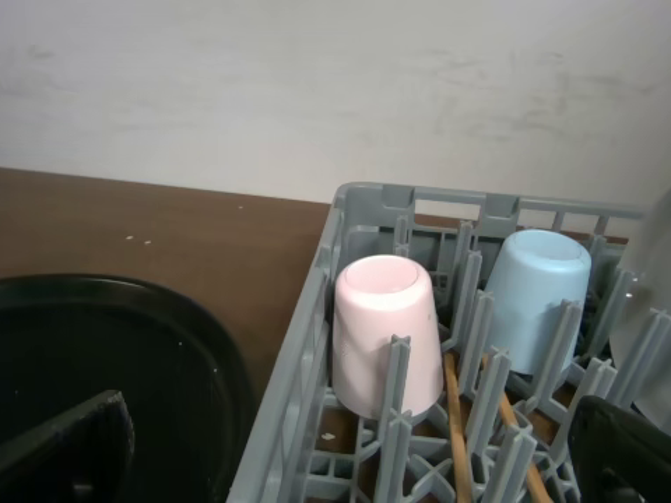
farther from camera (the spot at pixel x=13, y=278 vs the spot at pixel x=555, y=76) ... The spot at pixel x=555, y=76.
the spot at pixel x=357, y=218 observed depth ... 28.5 centimeters.
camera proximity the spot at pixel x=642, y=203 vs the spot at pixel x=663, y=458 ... The spot at pixel x=663, y=458.
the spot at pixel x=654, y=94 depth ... 51.2 centimeters.
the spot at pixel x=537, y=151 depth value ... 56.6 centimeters.
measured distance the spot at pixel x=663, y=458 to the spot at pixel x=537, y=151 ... 56.2 centimeters.
